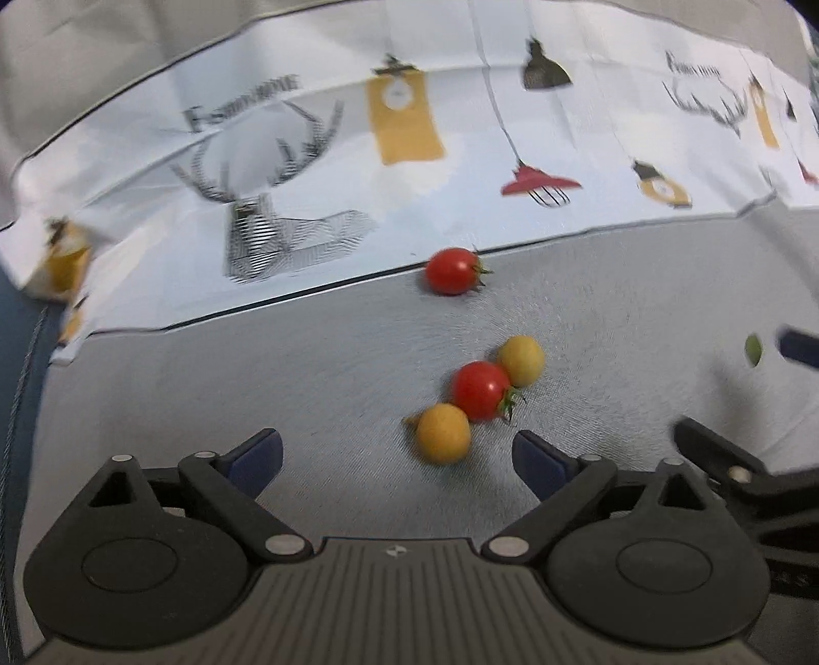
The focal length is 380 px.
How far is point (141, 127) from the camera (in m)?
0.27
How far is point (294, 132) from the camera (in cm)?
30.6
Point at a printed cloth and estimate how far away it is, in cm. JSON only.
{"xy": [307, 169], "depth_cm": 32.3}
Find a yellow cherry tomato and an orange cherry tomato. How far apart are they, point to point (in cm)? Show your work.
Yellow cherry tomato: pixel (521, 359), depth ≈ 19.1 cm
Orange cherry tomato: pixel (443, 433), depth ≈ 17.7 cm
Offset across the image ≈ 5.4 cm
Depth offset = 19.1 - 17.7 = 1.4 cm
Total distance = √(offset across the image² + depth offset²) = √(5.4² + 1.4²) = 5.6 cm
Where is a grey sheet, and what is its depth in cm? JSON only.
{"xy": [256, 379], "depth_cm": 22.4}
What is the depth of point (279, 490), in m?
0.18
